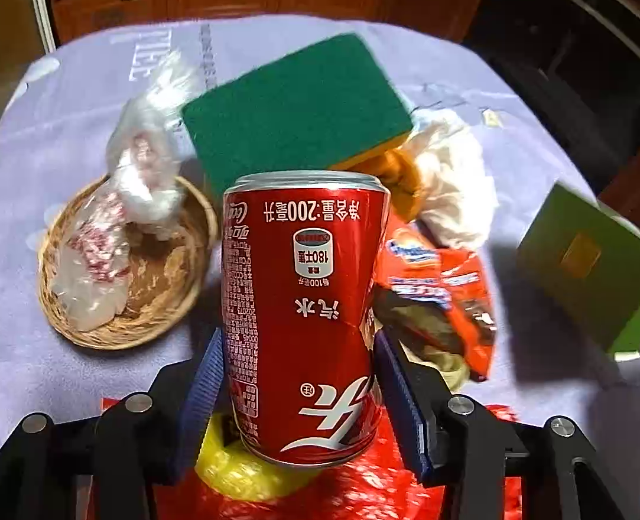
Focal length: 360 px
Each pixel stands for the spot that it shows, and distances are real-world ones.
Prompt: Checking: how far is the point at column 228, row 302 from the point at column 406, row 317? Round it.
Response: 8 centimeters

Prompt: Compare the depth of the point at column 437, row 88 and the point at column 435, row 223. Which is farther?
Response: the point at column 437, row 88

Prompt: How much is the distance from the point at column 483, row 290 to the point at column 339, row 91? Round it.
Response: 14 centimeters

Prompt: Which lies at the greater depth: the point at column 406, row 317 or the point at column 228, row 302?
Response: the point at column 406, row 317

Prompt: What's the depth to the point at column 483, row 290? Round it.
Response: 20 centimeters

